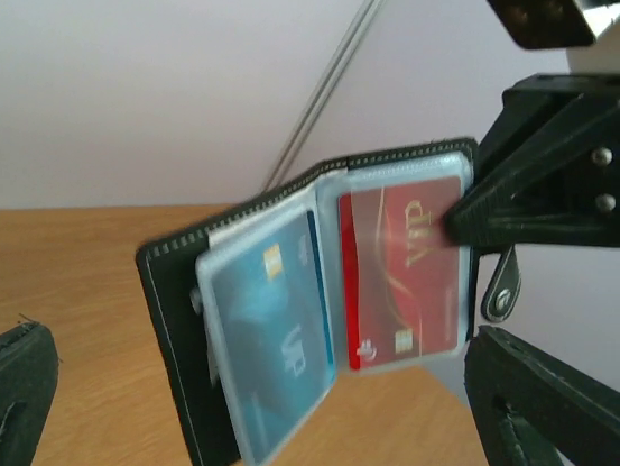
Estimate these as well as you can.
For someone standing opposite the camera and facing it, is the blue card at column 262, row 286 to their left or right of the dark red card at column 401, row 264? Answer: right
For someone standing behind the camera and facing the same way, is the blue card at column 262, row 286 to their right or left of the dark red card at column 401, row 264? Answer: left
